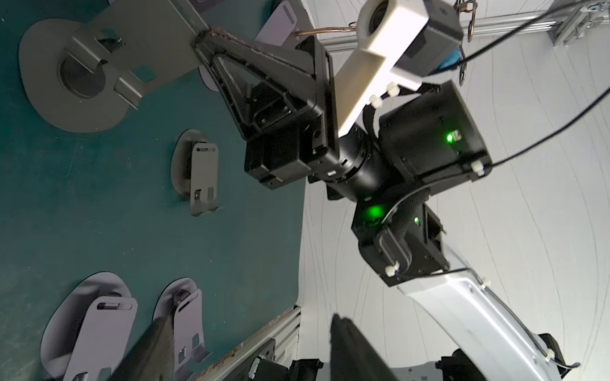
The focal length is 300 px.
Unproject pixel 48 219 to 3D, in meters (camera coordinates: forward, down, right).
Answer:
(0.202, 0.022, -0.196)

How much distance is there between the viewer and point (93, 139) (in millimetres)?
230

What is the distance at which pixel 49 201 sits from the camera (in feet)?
0.660

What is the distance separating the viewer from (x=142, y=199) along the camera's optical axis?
29.0cm

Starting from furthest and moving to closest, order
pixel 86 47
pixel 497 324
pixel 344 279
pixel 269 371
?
pixel 344 279, pixel 269 371, pixel 497 324, pixel 86 47

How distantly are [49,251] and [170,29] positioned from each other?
183 millimetres

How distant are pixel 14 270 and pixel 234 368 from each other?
411mm

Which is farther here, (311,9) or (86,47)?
(311,9)

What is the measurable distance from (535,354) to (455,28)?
1.018 ft

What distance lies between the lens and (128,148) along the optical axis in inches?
10.49

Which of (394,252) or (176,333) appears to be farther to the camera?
(176,333)

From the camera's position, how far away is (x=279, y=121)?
19.7cm

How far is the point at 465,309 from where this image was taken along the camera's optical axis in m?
0.303

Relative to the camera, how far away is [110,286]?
262 mm

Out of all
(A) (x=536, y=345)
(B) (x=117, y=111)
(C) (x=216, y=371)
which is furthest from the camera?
(C) (x=216, y=371)

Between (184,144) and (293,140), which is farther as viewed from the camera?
(184,144)

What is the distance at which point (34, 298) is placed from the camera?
19.9 cm

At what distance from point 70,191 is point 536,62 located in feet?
3.157

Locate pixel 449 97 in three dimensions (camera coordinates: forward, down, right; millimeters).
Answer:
(219, -60, 95)

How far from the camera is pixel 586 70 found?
75.9cm

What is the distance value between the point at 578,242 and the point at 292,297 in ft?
2.014

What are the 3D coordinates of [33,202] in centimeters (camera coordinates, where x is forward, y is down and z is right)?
(19.0, 0.9, -19.8)

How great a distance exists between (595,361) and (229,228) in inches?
29.93
